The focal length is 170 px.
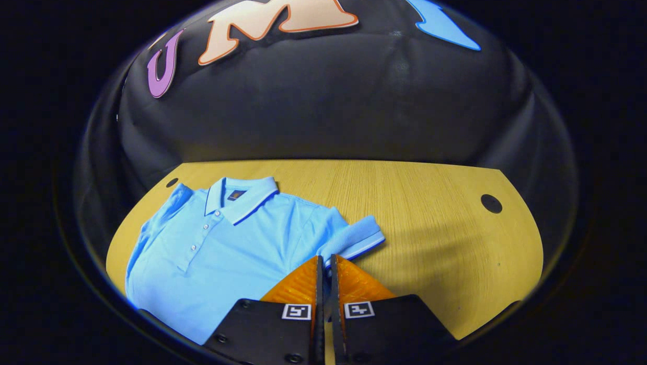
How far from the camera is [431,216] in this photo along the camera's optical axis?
20.6 cm

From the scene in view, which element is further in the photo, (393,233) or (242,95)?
(242,95)

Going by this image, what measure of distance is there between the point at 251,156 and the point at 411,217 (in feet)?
1.300

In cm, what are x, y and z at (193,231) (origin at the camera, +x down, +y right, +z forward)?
(10.0, -24.1, 22.6)

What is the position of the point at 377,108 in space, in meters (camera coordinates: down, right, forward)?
(-0.156, 0.098, 0.270)

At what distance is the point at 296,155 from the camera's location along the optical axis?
1.263ft

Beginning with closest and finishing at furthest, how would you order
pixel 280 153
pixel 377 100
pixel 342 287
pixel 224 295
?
pixel 342 287, pixel 224 295, pixel 377 100, pixel 280 153

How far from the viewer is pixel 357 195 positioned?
0.884 ft

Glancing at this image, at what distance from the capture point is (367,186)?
28.4 cm

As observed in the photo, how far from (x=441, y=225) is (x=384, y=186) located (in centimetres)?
12.4

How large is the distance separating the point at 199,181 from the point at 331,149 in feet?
1.225

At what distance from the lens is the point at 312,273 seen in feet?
0.352

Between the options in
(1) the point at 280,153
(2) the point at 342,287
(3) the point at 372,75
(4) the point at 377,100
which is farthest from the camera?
(1) the point at 280,153

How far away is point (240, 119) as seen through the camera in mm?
332

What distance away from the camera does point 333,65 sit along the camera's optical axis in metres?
0.226

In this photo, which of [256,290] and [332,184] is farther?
[332,184]

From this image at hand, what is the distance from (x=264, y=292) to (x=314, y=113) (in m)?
0.338

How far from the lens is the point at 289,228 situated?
230 mm

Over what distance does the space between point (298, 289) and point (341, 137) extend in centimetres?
31.0

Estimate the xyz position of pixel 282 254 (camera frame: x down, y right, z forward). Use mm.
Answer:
(104, -52, 193)

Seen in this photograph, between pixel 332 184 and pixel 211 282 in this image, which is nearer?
pixel 211 282

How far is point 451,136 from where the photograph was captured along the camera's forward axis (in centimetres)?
26.7

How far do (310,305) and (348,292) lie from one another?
1.11 inches
